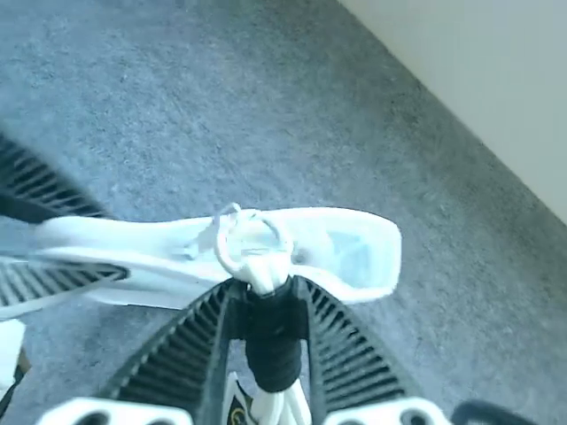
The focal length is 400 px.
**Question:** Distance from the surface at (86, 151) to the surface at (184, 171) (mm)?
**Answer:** approximately 82mm

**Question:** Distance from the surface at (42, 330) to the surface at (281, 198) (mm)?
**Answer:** approximately 212mm

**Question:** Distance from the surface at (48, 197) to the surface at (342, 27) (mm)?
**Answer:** approximately 467mm

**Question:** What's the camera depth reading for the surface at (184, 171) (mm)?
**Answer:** approximately 359mm

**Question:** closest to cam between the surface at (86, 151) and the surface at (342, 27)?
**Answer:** the surface at (86, 151)

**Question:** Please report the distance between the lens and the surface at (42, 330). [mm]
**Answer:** approximately 281mm

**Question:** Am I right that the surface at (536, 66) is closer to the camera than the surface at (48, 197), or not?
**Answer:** no

